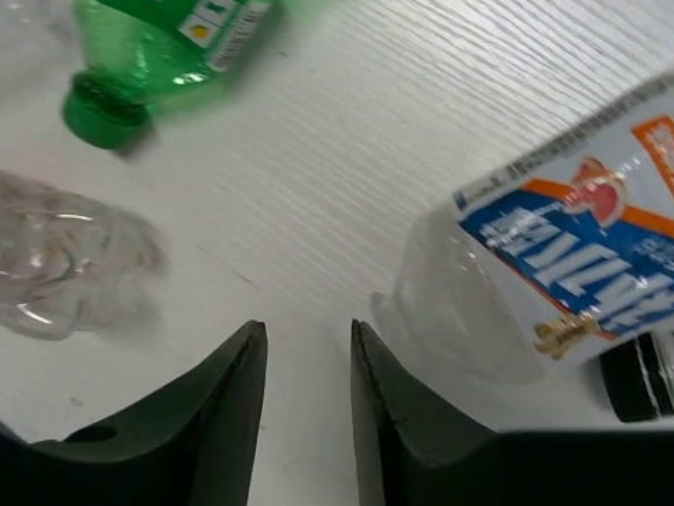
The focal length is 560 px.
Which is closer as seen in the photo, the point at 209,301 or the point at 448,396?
the point at 448,396

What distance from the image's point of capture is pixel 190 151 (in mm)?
245

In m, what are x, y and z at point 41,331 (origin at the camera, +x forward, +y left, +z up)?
(0.207, 0.112, -0.030)

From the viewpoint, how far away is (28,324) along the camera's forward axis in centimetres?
20.6

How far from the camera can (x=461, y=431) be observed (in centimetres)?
7.7

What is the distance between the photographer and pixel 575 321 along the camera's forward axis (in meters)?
0.15

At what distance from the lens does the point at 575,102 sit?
204mm

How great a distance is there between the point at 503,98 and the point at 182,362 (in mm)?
183

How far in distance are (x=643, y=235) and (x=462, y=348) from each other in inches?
2.31

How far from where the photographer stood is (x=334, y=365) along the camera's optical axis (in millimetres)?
242

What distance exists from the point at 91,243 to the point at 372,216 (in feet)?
0.37

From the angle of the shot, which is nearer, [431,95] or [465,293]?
[465,293]

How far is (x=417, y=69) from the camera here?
0.22m

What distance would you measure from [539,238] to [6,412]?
0.29 metres

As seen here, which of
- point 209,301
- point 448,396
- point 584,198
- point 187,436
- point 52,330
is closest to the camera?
point 187,436

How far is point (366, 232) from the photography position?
230 millimetres

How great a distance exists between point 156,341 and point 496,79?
0.19m

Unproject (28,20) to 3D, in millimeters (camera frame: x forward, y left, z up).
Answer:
(257, 143, 108)

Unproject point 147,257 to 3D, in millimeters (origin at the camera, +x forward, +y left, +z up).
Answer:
(259, 89, -2)

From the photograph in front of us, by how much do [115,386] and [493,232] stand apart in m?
0.21

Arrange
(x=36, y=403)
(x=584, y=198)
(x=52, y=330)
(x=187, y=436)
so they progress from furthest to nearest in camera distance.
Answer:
(x=36, y=403)
(x=52, y=330)
(x=584, y=198)
(x=187, y=436)

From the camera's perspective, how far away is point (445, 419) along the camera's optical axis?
8.3cm

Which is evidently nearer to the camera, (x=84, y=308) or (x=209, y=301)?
(x=84, y=308)
